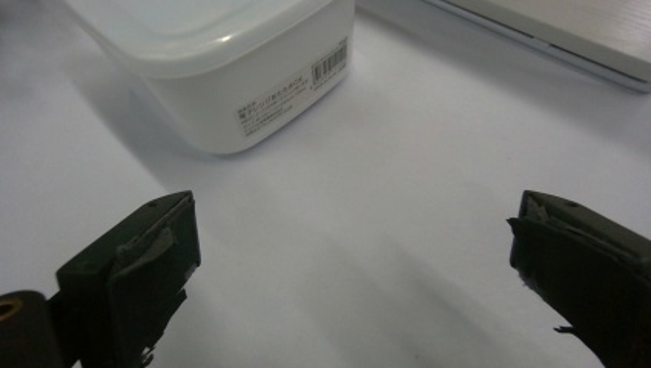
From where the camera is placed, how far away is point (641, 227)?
144 mm

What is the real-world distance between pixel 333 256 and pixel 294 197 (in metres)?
0.04

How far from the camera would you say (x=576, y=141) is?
16.9 cm

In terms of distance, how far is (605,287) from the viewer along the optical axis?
65 mm

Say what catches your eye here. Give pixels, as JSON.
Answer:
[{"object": "container", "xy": [223, 69]}]

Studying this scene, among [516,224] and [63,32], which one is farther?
[63,32]

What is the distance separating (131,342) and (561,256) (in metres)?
0.09

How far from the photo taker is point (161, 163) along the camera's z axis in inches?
7.08

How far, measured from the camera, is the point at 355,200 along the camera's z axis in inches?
6.29

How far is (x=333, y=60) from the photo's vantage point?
177 mm

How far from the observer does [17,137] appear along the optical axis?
0.641ft

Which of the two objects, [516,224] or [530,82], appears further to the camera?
[530,82]

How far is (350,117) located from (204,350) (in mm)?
133

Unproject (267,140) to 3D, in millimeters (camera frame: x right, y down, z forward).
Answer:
(-31, -24, 183)

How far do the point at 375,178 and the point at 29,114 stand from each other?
0.21 metres

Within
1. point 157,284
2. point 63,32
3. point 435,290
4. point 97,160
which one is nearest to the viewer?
point 157,284

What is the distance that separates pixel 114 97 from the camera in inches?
8.24

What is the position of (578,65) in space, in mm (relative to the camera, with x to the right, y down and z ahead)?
(143, -67, 187)
